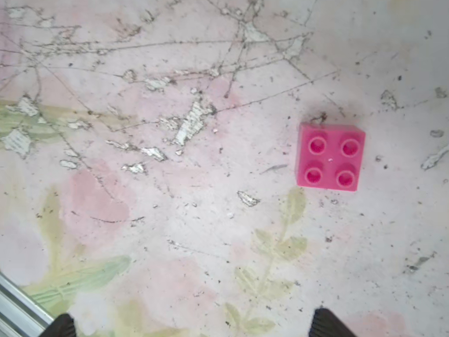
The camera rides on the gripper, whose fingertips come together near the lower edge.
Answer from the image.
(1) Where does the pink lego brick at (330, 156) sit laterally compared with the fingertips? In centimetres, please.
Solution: 7.6 cm right
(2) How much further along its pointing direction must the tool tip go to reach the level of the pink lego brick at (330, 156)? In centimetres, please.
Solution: approximately 8.4 cm
